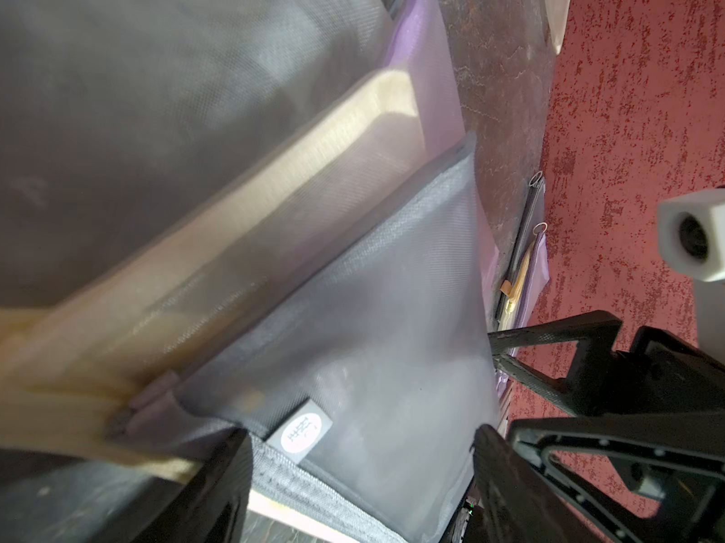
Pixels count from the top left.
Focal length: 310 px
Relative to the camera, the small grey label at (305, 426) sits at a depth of four inches.
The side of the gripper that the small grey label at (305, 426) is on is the left.
